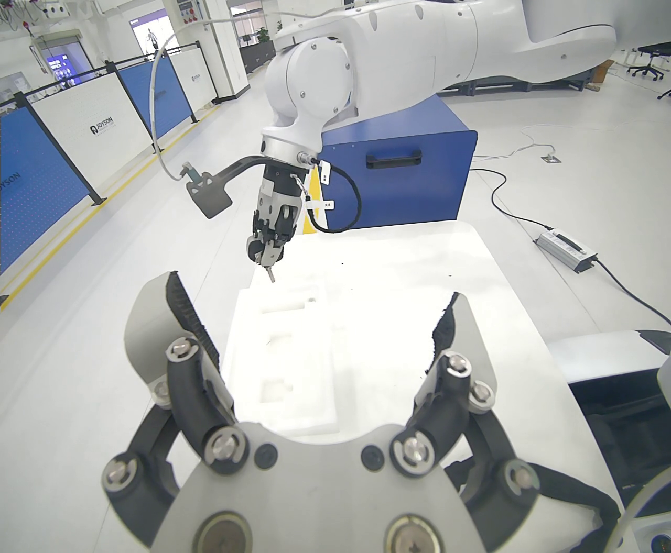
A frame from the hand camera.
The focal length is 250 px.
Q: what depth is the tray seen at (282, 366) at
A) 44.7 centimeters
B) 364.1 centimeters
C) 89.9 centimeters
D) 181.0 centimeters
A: A
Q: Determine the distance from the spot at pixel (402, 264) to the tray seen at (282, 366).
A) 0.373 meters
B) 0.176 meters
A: A
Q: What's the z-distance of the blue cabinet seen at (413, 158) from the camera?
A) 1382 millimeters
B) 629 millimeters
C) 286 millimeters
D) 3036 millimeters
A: B
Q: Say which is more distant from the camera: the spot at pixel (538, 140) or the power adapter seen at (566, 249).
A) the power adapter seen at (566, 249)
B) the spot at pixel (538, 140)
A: B
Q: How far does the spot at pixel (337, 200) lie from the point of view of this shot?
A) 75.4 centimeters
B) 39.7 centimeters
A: A
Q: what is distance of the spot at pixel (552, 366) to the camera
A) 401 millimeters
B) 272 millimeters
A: A
